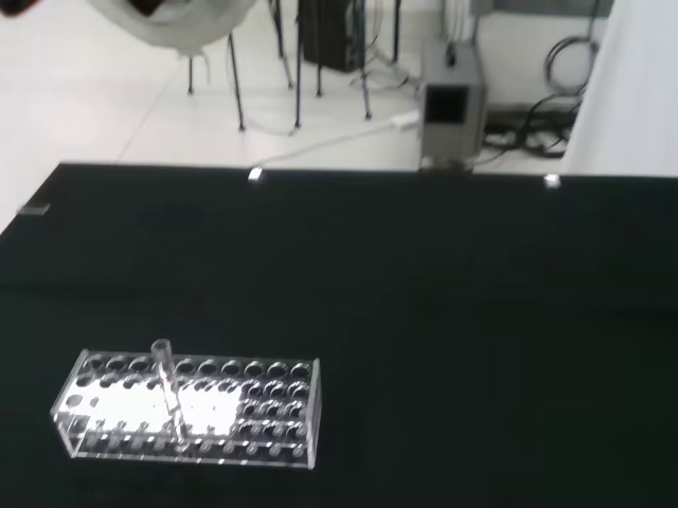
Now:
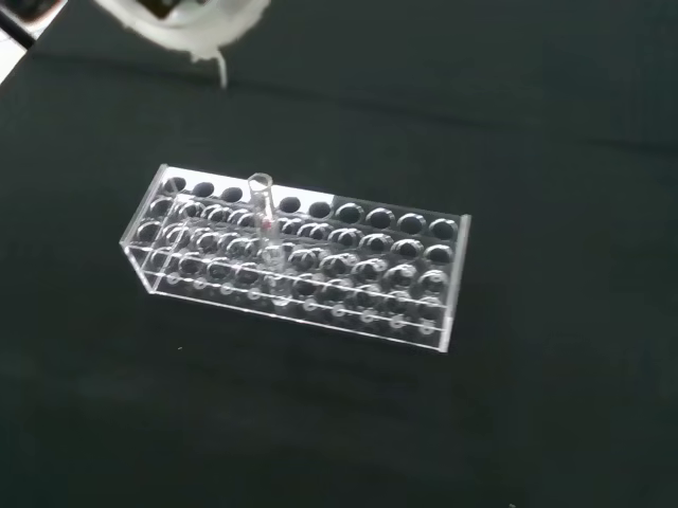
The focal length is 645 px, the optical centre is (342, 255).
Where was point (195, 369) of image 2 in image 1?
out of view
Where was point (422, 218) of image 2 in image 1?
[285, 365]
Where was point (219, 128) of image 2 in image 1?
[127, 322]
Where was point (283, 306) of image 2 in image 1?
[183, 451]
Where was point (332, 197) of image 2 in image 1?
[218, 358]
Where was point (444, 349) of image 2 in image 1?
[312, 465]
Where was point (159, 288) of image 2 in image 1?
[80, 449]
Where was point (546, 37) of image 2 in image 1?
[373, 237]
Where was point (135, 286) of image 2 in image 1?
[59, 452]
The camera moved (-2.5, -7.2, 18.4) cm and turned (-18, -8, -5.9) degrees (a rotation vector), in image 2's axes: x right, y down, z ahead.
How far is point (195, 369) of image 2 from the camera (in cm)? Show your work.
Match in image 1: out of view, so can't triangulate
Depth by eye ≈ 49.8 cm
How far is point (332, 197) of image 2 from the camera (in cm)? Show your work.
Match in image 1: (218, 358)
Lens distortion: small
Without the rotation = (218, 358) rotated by (18, 8, 5.9) degrees = (311, 145)
Shift in y = 145 − 197 = -52 px
Pixels from centre = 145 − 255 = -110 px
Depth = (focal length × move down − pixels from centre × move ahead) ÷ shift = (645 × (-7.2) − (-110) × 18.4) ÷ (-52) = (-4644 − (-2024)) ÷ (-52) = -2620 ÷ (-52) = 50.4 cm
